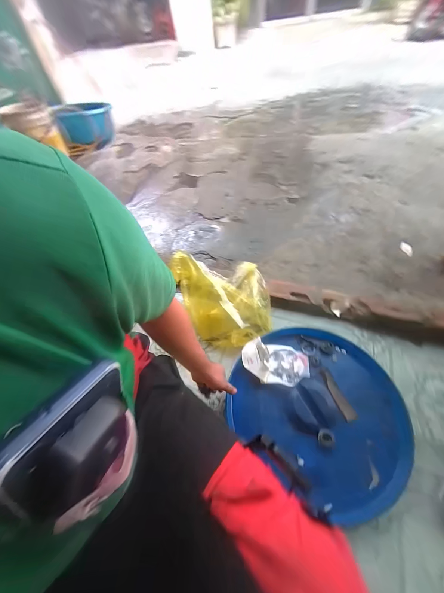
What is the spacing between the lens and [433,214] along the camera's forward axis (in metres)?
0.95

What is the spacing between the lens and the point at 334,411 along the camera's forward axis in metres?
0.60

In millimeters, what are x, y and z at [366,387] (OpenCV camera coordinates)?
(412, 258, 636)

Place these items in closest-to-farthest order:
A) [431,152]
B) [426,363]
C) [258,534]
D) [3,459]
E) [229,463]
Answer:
[3,459]
[258,534]
[229,463]
[426,363]
[431,152]

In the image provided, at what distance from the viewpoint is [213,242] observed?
3.329ft

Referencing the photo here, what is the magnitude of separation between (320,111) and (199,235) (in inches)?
84.71

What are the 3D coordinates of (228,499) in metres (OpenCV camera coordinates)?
(0.006, 0.179, 0.198)

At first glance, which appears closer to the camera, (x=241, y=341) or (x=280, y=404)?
(x=280, y=404)

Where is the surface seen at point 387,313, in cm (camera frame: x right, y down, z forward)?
(52.0, 5.5, 70.0)

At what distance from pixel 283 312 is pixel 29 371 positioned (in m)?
0.74

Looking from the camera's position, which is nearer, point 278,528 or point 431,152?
point 278,528

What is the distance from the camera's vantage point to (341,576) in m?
0.17

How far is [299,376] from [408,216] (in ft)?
2.96

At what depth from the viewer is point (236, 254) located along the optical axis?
0.97m

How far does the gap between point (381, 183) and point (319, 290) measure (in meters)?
0.86

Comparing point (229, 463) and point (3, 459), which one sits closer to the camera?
point (3, 459)

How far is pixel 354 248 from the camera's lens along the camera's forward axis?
930 mm

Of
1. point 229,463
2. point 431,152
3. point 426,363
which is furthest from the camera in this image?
point 431,152

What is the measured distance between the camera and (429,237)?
0.93 metres

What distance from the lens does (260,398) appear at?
0.63 meters

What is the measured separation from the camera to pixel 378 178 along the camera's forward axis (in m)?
1.20

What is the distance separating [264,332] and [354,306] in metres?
0.31

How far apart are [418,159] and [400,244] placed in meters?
0.89
